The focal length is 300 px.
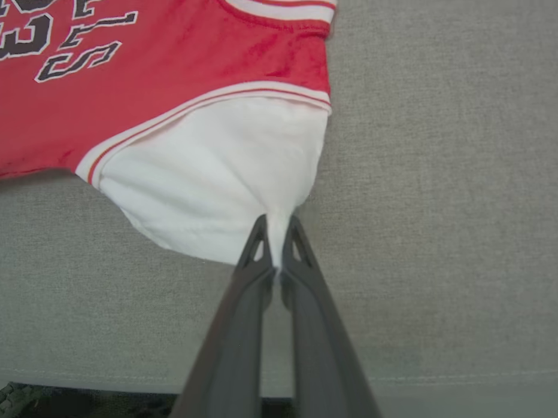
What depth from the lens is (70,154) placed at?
18.9 cm

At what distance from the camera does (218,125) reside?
6.43 inches

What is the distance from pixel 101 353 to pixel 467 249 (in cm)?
24.9

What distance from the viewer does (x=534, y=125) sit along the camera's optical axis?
0.578 ft

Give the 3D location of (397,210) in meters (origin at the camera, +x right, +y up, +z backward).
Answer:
(0.073, -0.001, -0.180)

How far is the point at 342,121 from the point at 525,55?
5.10 inches

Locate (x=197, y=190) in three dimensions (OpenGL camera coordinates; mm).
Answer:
(-42, 10, -152)

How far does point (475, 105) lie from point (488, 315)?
13.0 centimetres

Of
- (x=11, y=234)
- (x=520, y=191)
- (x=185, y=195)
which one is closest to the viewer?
(x=185, y=195)

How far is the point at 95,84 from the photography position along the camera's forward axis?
0.671 feet

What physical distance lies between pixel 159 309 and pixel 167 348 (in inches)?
1.03

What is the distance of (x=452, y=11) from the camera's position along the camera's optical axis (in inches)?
7.60

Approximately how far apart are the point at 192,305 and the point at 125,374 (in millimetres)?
67

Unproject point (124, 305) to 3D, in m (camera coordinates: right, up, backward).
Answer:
(-0.105, -0.065, -0.198)

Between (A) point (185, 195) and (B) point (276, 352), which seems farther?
(B) point (276, 352)

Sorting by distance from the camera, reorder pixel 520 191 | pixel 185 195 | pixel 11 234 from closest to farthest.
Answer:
pixel 185 195, pixel 520 191, pixel 11 234

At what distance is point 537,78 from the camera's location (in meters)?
0.180

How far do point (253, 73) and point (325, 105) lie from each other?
0.173ft

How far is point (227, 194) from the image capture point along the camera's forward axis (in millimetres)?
147

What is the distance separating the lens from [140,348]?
0.195 metres

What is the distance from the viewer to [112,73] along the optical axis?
0.204m

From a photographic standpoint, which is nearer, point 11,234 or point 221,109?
point 221,109

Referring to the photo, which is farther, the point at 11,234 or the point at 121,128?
the point at 11,234
